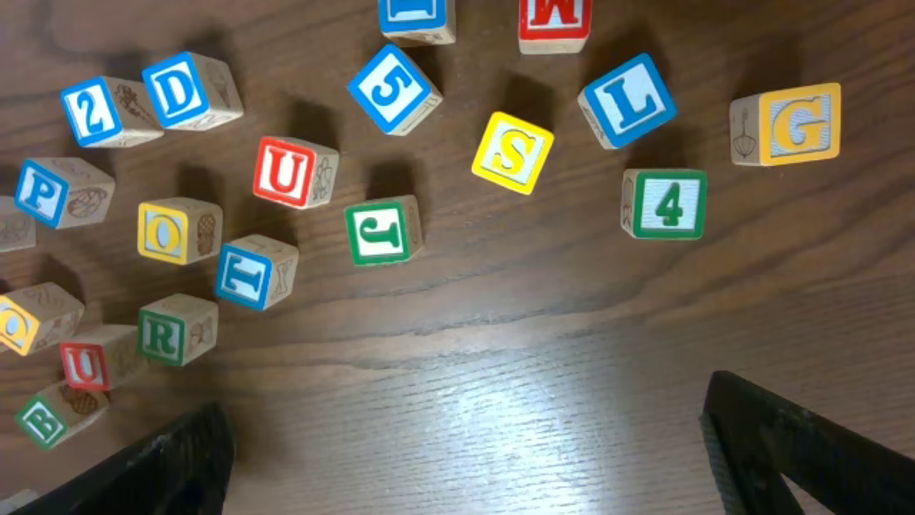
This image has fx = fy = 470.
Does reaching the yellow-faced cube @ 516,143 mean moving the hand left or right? It's right for the yellow-faced cube @ 516,143.
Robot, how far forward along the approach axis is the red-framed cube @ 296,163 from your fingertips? 15.4 centimeters or so.
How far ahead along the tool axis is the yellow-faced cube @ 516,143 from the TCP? Something like 13.9 centimeters.
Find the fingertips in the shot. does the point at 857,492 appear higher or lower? The point at 857,492 is lower in the shot.
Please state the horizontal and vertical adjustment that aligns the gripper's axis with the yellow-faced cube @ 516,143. It's 2.8 centimeters to the right and 3.0 centimeters up.
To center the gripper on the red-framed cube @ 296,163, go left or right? Looks like left.
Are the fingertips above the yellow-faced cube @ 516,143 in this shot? No.
